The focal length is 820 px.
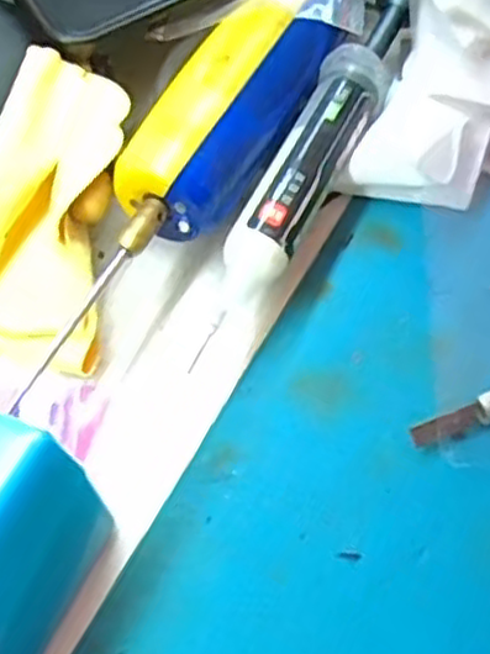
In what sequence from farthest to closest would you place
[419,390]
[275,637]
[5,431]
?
1. [419,390]
2. [275,637]
3. [5,431]

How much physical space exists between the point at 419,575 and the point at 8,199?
0.147 meters

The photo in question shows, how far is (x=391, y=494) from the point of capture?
20.9 centimetres

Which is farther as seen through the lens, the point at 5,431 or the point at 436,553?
the point at 436,553

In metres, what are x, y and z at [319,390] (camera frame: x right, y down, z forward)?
(0.020, 0.017, 0.224)

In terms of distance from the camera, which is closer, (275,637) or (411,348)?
(275,637)

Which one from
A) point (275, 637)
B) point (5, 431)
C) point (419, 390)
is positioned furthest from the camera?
point (419, 390)

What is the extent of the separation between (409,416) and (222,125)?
9.5cm

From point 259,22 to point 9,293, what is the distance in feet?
0.359

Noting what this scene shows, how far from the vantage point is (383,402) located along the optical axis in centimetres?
22.1

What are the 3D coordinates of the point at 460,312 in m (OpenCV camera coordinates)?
(0.062, -0.004, 0.236)

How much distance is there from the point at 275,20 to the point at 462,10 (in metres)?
0.061

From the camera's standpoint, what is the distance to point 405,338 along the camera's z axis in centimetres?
23.3

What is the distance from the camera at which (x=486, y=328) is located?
0.232 metres

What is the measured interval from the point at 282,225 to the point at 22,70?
0.084m

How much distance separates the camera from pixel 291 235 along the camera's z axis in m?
0.227

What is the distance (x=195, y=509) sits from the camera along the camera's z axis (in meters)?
0.213

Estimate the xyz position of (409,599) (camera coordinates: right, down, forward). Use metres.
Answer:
(0.039, 0.064, 0.198)

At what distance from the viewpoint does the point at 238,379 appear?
23.1cm

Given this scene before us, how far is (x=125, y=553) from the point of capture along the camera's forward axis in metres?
0.212

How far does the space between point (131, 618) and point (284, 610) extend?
36mm

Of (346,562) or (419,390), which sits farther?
(419,390)

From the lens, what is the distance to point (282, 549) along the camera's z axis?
207 millimetres
